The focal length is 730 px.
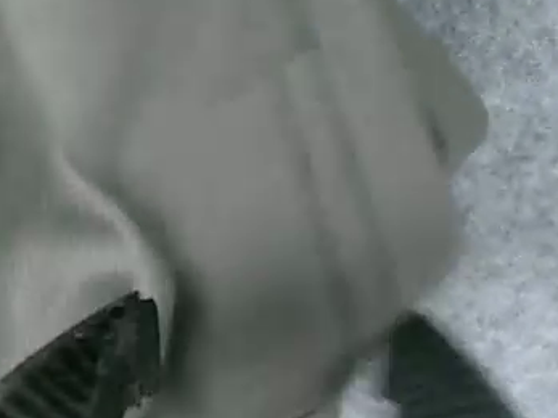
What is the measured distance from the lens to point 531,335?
16.7cm

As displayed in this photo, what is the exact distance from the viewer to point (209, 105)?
142 millimetres

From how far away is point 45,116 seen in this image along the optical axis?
0.142 meters

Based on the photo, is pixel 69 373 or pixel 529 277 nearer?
pixel 69 373

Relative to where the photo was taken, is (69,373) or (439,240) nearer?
(69,373)

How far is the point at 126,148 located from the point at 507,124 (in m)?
0.077

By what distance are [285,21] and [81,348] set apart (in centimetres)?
7.0

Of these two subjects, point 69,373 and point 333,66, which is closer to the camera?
point 69,373

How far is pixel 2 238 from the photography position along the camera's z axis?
15.2 centimetres

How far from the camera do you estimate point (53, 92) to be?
14.0cm

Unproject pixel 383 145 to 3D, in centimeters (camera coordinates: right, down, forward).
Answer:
(2.0, -1.2, 14.5)

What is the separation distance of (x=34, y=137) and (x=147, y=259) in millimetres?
34

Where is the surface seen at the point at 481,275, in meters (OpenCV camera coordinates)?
(0.043, 0.014, 0.162)

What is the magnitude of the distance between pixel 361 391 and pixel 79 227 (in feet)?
0.235

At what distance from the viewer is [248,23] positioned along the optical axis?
0.138 meters

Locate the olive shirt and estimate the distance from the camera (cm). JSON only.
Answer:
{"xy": [233, 134], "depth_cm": 14.4}

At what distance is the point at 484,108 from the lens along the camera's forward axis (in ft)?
0.496

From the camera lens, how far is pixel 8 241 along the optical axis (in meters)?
0.152
